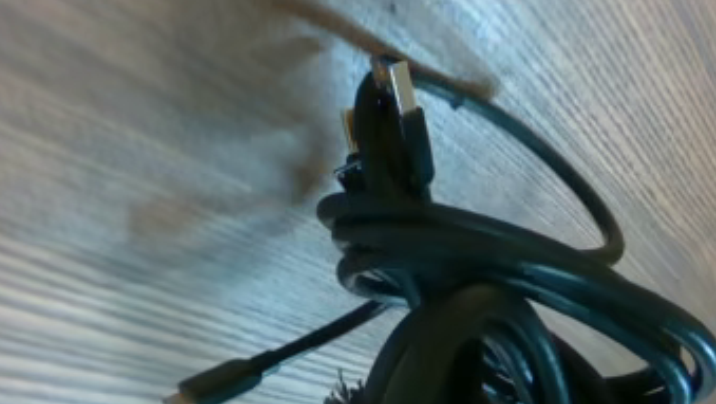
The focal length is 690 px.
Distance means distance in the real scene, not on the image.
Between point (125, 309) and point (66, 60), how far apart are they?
8.9 centimetres

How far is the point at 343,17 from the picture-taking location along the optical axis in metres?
0.18

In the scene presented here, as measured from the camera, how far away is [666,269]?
14.25 inches

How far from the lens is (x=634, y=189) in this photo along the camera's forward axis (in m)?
0.30

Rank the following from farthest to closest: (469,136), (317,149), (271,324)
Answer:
1. (271,324)
2. (469,136)
3. (317,149)

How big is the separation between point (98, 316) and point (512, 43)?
0.507ft

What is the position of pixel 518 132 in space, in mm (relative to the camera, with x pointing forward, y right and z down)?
(241, 57, -25)

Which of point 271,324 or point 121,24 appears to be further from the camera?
point 271,324

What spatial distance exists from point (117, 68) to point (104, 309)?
0.08 meters

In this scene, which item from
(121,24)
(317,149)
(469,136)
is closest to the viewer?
(121,24)

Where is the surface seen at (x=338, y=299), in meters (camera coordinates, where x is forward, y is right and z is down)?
(0.260, -0.007, 0.037)

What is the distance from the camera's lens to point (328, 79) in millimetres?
194

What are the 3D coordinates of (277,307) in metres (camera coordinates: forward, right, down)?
(0.249, -0.029, 0.038)

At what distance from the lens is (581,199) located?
0.28 meters

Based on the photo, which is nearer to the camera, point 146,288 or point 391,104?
point 391,104

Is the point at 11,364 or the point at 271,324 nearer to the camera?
the point at 11,364

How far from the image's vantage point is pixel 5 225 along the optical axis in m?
0.18

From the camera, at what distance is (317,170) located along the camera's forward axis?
0.702 ft

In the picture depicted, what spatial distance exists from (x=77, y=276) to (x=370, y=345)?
0.13 m

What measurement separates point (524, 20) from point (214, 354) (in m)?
0.16

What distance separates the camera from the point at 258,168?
204 millimetres

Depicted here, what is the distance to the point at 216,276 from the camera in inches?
8.89

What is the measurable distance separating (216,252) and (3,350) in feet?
0.23
